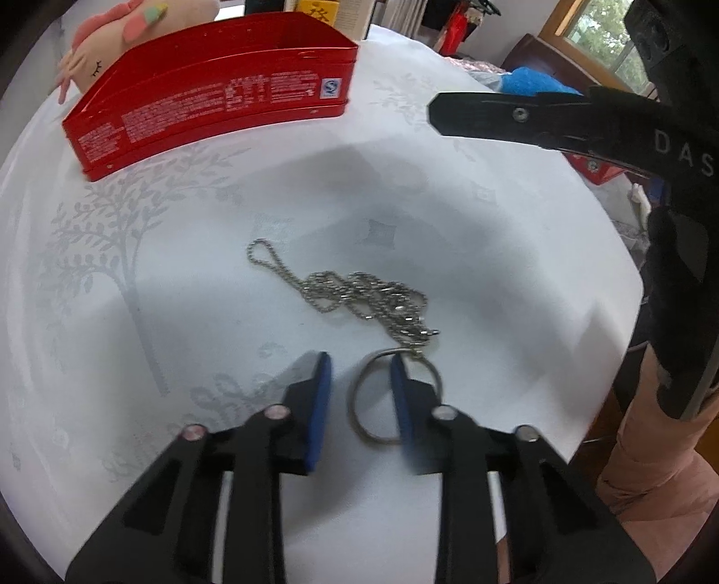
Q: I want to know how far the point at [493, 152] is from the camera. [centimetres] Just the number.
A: 23.4
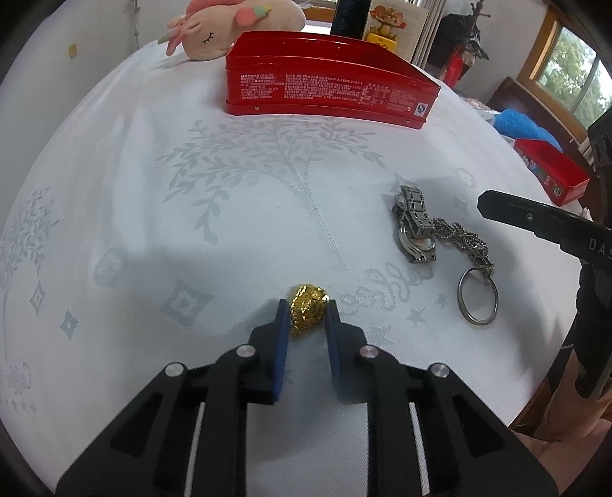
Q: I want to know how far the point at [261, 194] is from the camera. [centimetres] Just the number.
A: 16.0
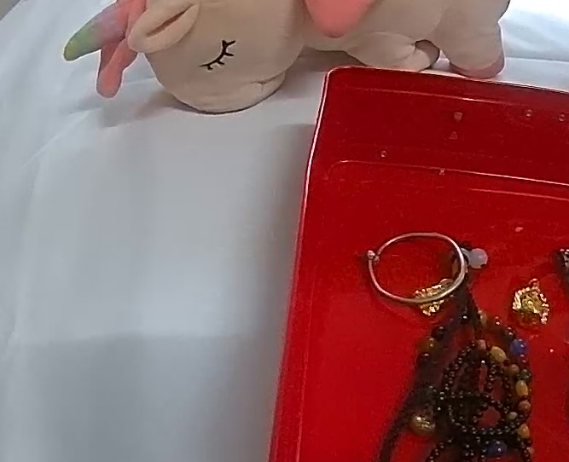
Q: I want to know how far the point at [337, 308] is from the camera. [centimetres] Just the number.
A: 24.1
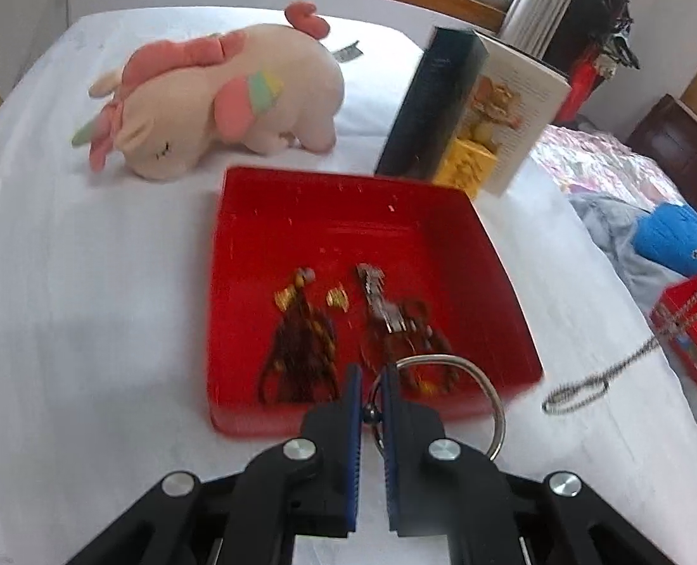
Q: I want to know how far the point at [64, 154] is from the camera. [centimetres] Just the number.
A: 38.2
